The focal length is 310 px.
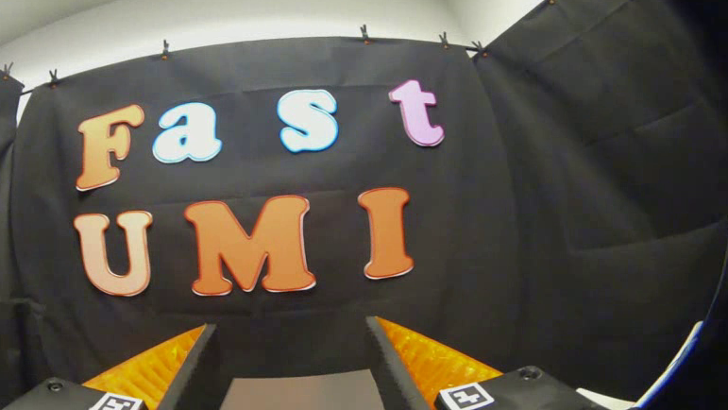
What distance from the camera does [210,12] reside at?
151.2 cm

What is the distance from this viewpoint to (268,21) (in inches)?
62.87

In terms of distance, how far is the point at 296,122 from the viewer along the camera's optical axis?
1.007 m

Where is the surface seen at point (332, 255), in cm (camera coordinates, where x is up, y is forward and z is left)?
(-17.8, 93.6, 9.2)

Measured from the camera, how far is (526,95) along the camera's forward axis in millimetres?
1119

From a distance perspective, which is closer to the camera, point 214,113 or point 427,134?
point 214,113

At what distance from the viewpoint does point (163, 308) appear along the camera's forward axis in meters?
0.791

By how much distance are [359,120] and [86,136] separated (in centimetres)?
107.8

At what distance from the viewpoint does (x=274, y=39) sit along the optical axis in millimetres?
1097

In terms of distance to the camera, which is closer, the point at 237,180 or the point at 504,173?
the point at 237,180

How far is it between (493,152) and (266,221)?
913 mm

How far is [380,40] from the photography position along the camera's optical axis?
121.8 centimetres

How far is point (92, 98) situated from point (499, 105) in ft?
5.869

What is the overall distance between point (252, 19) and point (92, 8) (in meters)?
1.630

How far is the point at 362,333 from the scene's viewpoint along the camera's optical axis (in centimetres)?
91.1

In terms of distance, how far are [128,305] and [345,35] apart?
5.035 ft

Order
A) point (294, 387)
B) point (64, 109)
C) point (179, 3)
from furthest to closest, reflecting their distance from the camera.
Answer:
point (179, 3) > point (64, 109) > point (294, 387)

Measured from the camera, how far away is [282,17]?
5.340 feet

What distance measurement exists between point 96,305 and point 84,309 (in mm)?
74

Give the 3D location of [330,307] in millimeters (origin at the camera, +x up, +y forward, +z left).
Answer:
(-362, 906, 89)

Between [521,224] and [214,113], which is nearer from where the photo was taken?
[214,113]

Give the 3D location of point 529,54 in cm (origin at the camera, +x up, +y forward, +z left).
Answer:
(72.2, 105.3, -77.6)

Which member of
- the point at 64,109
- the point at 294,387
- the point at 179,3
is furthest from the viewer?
the point at 179,3
